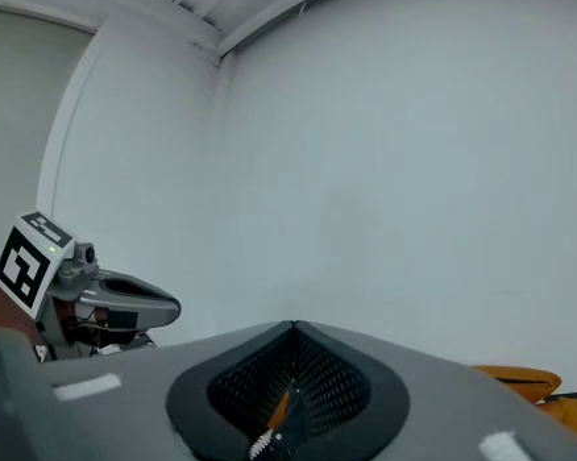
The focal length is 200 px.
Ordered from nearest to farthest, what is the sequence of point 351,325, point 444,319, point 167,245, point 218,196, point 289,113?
point 444,319 < point 351,325 < point 289,113 < point 167,245 < point 218,196

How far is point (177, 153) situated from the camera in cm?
130.2

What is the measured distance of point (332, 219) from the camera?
0.869 meters

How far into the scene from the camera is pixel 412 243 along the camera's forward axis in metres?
0.657

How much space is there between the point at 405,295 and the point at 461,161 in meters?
0.541

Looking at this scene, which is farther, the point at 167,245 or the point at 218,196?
the point at 218,196

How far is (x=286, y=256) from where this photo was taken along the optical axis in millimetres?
1013

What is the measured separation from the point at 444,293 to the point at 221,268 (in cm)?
127.4

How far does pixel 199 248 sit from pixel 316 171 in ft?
3.409

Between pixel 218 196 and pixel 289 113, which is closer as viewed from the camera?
pixel 289 113

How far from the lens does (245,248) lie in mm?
1203

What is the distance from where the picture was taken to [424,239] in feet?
2.067

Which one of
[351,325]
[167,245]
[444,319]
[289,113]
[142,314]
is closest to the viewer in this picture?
[142,314]

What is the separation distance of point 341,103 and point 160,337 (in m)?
1.819

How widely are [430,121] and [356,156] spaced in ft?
1.105

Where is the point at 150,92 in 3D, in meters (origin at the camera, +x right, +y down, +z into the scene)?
(-0.990, -0.977, 1.102)

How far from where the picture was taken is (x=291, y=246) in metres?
0.994

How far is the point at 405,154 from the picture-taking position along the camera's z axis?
0.685 m

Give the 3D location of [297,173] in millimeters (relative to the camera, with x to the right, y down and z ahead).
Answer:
(43, -295, 999)

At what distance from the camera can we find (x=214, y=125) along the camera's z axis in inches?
56.42

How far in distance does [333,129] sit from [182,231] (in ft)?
3.876

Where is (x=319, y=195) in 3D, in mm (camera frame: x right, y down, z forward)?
(144, -164, 913)

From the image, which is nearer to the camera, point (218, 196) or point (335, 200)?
point (335, 200)
